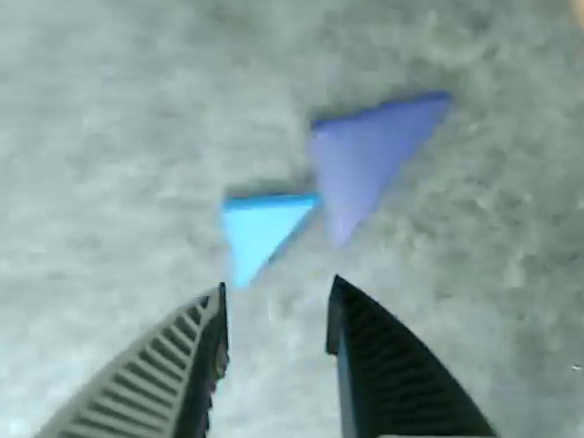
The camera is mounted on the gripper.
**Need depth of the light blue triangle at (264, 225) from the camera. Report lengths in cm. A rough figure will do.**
~17 cm

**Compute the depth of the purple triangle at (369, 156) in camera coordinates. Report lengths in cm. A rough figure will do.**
~17 cm

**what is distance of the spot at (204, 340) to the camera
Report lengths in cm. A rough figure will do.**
~10 cm

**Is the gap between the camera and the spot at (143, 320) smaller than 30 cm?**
Yes

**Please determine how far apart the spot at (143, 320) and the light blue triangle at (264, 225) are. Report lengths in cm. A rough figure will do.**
~6 cm

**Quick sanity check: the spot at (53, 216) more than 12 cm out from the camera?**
Yes

